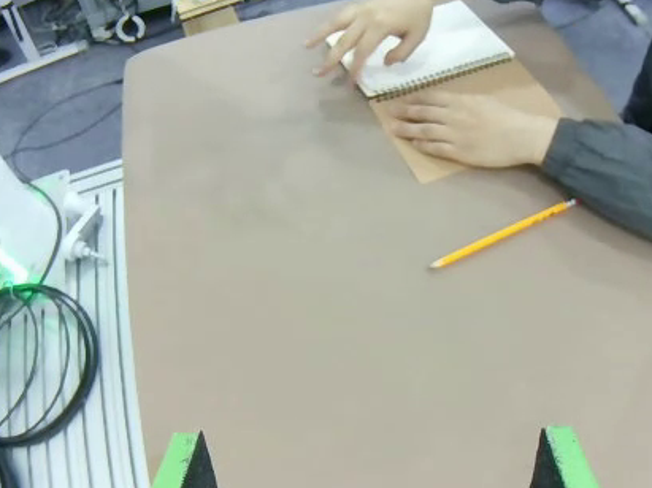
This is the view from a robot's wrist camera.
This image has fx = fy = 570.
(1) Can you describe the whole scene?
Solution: A person in dark sleeves has their hands on an open spiral notebook at the far side of a brownish table, with a yellow pencil lying nearby. Two green-tipped gripper fingers show at the bottom edge of the view. To the left of the table are a ridged metal surface, a coiled black cable and some white equipment.
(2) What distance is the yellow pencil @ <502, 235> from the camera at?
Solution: About 55.1 cm
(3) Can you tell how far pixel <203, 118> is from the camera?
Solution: About 69.5 cm
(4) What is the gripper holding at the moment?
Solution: Nothing
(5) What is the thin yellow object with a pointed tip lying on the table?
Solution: A pencil
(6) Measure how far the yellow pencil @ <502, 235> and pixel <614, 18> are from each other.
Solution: About 204.6 cm
